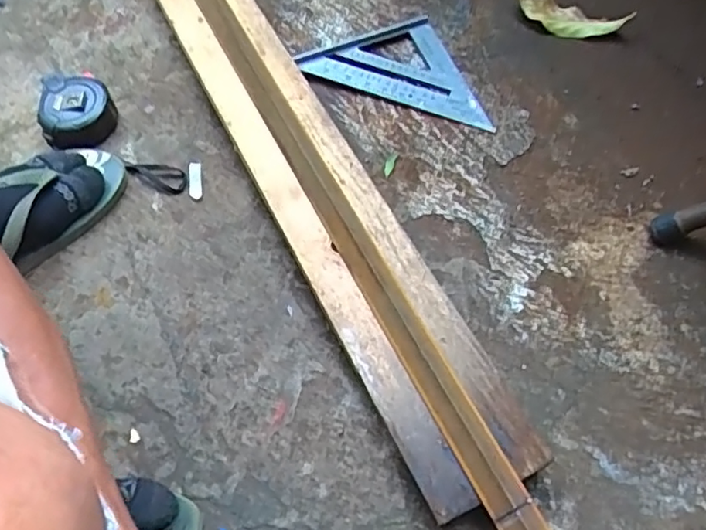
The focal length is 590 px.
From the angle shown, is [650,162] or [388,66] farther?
[388,66]

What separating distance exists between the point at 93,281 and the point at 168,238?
84 millimetres

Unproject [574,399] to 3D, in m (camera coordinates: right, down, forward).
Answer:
(0.195, 0.118, 0.518)

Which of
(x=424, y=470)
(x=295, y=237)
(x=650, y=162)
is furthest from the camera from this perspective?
(x=650, y=162)

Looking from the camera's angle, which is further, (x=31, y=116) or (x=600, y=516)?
(x=31, y=116)

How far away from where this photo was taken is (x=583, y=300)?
0.561m

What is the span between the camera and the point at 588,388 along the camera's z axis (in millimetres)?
522

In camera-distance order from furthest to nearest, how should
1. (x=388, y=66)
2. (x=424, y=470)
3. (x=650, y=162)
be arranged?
(x=388, y=66), (x=650, y=162), (x=424, y=470)

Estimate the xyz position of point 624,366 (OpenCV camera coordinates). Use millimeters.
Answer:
(244, 92, 530)

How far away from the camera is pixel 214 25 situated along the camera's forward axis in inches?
26.84

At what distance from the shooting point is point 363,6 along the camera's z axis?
0.749m

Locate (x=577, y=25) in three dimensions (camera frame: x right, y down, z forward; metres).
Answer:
(0.279, -0.297, 0.731)

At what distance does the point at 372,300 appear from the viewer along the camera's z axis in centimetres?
52.0

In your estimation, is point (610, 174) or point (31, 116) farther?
point (31, 116)

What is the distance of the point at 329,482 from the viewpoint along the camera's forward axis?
1.620ft

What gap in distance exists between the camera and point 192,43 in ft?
2.232

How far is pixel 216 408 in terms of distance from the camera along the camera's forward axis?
0.527m

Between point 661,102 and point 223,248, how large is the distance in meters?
0.511

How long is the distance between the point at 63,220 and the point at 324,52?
344mm

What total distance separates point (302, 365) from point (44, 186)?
0.324 m

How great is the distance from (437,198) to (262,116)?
0.667ft

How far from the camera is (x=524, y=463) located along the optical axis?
18.02 inches

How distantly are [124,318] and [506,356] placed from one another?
36.4 cm
